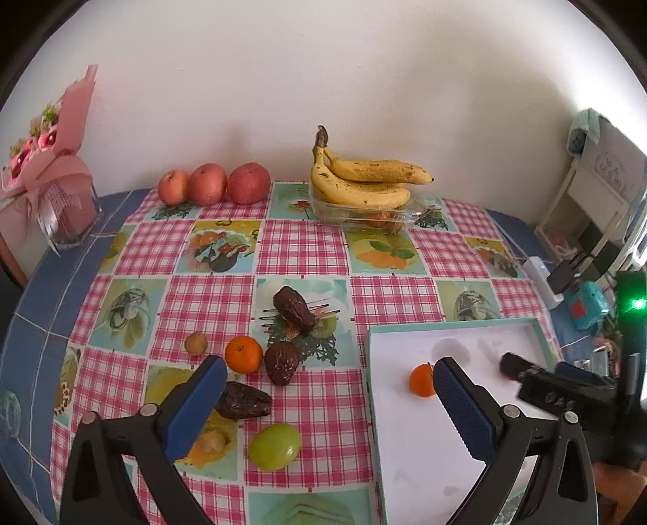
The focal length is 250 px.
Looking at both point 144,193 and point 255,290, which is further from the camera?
point 144,193

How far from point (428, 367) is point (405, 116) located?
1.414 feet

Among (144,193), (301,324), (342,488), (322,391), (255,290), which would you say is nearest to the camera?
(342,488)

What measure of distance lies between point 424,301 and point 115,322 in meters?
0.425

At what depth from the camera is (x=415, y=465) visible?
7.45 inches

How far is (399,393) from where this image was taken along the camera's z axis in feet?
0.781

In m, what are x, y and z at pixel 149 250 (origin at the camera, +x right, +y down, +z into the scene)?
(-0.280, -0.053, 0.316)

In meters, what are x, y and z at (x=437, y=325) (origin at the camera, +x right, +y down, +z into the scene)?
(0.128, 0.048, 0.268)

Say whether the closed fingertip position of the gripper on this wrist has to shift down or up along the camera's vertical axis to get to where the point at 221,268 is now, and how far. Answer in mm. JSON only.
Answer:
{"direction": "up", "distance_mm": 56}

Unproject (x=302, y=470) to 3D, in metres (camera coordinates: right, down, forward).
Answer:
(-0.023, 0.173, 0.183)

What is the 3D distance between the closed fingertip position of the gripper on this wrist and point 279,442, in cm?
11.1

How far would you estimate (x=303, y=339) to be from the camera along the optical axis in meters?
0.270

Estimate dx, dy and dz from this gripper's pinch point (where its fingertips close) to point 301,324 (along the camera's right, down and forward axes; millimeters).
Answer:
(-28, 10, 137)

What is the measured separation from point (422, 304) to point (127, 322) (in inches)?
15.54

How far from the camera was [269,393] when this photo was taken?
22.8 centimetres

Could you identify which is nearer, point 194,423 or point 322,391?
point 194,423

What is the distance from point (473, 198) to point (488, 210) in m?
0.059

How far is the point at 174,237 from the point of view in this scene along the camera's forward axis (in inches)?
13.22

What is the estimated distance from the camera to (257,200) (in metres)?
0.408

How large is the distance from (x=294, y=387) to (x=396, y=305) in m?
0.164

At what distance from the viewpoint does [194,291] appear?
11.34 inches

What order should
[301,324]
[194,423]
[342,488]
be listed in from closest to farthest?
[194,423]
[342,488]
[301,324]

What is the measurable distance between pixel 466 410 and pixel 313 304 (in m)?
0.236

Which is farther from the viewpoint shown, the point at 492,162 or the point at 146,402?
the point at 492,162

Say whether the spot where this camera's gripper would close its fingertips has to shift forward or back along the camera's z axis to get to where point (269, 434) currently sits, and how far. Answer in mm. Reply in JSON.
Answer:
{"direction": "forward", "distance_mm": 44}

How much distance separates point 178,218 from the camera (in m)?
0.368

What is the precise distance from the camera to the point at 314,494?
16.8 centimetres
